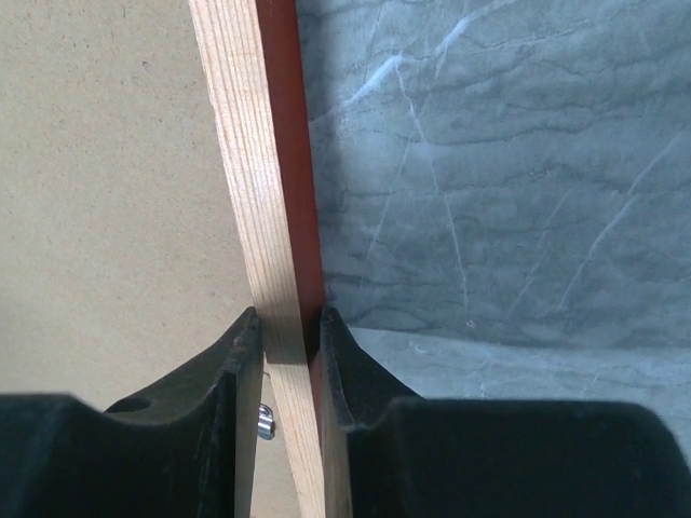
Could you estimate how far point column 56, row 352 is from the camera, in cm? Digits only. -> 22.0
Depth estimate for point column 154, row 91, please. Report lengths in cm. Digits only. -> 11.9
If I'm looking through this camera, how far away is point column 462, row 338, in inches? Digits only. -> 5.6
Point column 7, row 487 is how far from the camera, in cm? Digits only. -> 2.8
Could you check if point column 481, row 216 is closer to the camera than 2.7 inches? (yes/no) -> No.
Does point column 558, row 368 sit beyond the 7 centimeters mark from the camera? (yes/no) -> Yes.
